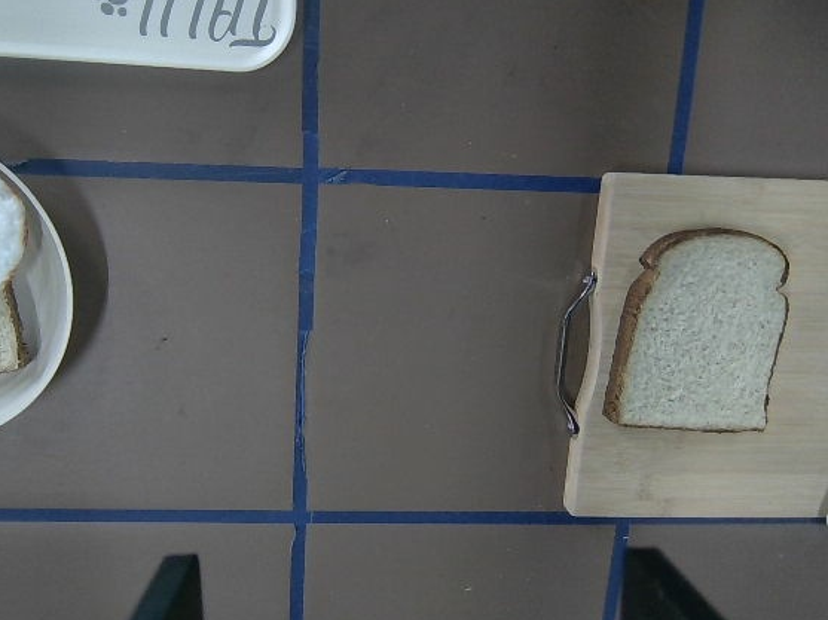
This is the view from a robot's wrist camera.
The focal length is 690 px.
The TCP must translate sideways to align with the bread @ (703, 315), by 0.211 meters to the right.
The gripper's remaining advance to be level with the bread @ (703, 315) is 0.290 meters.
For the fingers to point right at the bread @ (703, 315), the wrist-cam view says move up.
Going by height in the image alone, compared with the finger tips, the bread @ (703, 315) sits higher.
